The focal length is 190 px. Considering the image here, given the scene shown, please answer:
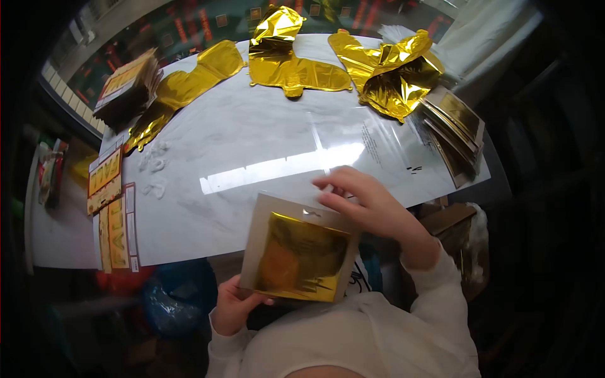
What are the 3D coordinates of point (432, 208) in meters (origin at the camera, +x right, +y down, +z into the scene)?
(0.723, 0.045, 0.977)

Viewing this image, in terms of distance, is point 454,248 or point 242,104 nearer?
point 242,104

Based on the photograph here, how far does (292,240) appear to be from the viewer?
306mm

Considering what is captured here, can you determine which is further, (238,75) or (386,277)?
(386,277)

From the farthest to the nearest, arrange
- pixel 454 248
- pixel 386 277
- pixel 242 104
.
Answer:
pixel 454 248, pixel 386 277, pixel 242 104

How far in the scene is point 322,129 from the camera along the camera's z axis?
0.38 m

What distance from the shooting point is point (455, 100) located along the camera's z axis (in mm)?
405

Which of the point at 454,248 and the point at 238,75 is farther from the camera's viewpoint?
the point at 454,248

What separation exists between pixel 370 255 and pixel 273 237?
18.38 inches

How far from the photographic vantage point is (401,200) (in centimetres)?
36.9

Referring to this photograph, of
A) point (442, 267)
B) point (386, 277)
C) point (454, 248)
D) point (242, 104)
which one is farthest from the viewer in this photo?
point (454, 248)

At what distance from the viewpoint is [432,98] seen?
16.45 inches

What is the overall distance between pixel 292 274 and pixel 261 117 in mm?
306

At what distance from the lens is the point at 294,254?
304mm

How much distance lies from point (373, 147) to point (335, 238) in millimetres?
205

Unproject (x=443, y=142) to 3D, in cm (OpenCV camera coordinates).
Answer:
(35.8, -15.4, 41.0)

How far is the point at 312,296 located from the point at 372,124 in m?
0.37

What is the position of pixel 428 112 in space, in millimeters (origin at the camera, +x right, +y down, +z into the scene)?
(318, -235, 405)

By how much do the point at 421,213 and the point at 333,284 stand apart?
0.91 metres

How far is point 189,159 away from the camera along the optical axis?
338mm

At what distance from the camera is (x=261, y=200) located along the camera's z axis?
0.997 ft

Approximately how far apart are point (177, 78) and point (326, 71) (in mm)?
420

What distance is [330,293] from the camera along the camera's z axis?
0.32 meters
